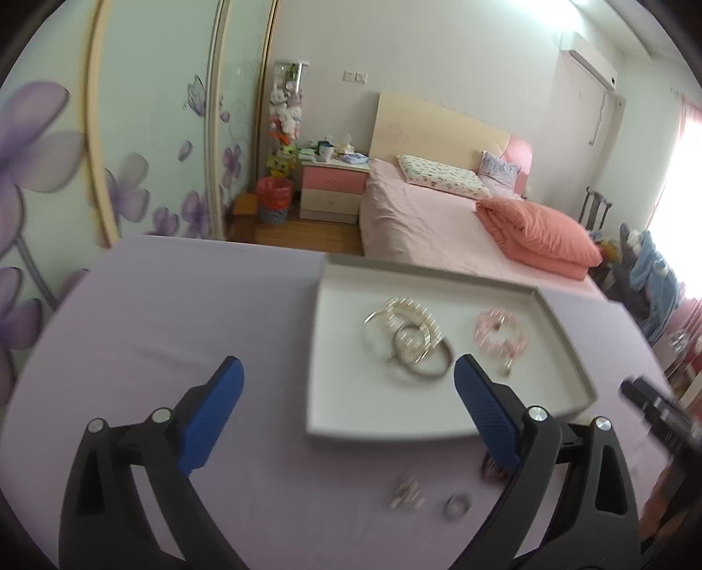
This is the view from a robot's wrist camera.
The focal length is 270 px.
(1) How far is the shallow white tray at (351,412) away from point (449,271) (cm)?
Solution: 22.0
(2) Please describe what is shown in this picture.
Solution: The picture shows an open gripper above a table with a shallow tray of bracelets and bangles, with a bed, a nightstand and flower-patterned wardrobe doors in the bedroom behind it.
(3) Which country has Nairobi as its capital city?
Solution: Nairobi is the capital city of Kenya.
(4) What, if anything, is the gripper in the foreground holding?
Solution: The gripper's jaws are open and do not appear to be holding anything.
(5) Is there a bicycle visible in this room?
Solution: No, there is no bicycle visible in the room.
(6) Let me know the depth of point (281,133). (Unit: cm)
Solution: 164.9
